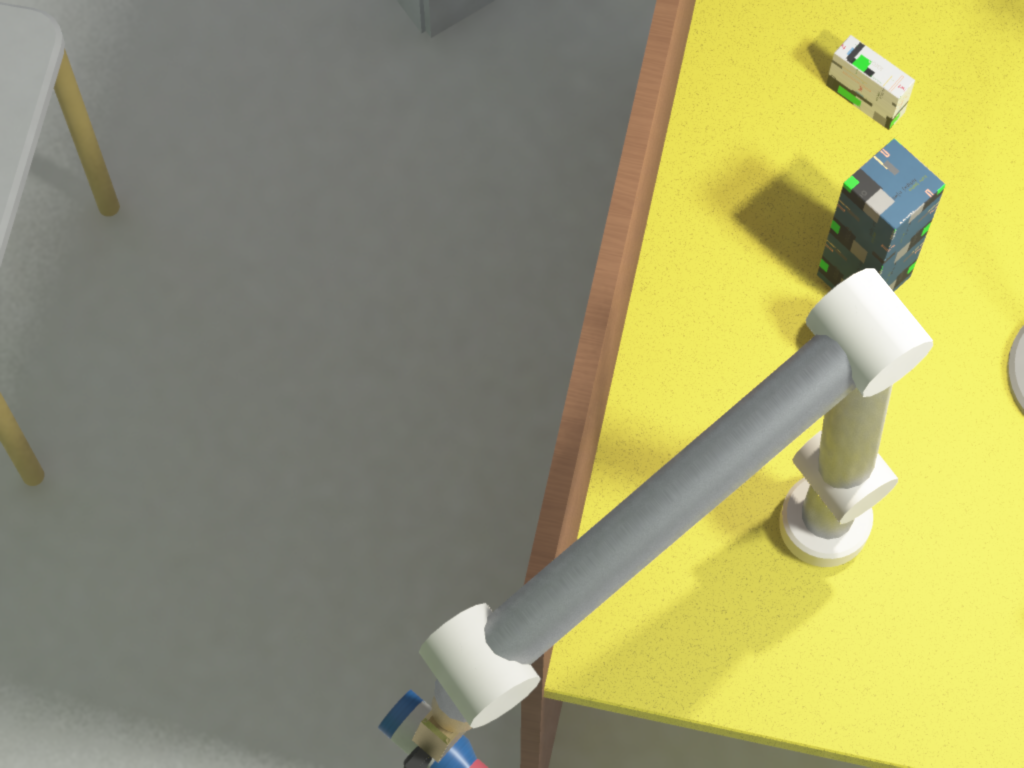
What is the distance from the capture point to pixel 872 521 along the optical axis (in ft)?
7.595

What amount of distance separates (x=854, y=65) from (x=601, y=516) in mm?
534

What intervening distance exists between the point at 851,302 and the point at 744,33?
2.624 ft

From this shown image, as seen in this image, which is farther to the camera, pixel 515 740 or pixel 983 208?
pixel 515 740

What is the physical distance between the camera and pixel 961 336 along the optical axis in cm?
241.9

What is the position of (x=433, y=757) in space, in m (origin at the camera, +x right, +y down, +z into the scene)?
(-0.067, 0.317, 2.037)

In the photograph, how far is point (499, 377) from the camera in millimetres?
3067

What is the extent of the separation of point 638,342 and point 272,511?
751mm

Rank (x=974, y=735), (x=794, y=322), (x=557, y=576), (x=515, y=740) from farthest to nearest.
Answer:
1. (x=515, y=740)
2. (x=794, y=322)
3. (x=974, y=735)
4. (x=557, y=576)

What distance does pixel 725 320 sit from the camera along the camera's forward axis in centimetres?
242.6

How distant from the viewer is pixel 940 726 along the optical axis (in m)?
2.274

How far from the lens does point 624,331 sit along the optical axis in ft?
7.944

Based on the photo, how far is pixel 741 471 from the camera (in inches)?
72.32

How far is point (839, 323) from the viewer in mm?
1812

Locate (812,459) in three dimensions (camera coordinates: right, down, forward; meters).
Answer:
(0.272, 0.068, 2.177)

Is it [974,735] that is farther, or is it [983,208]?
[983,208]

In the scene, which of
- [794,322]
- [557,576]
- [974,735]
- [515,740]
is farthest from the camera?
[515,740]

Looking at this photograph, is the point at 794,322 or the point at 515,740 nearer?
the point at 794,322

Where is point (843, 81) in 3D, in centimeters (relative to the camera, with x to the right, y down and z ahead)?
(34.3, -31.3, 248.9)

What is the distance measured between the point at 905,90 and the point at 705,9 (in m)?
0.247

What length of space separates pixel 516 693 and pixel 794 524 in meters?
0.516

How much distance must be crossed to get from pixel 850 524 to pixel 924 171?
13.40 inches

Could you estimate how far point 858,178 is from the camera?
7.368 ft
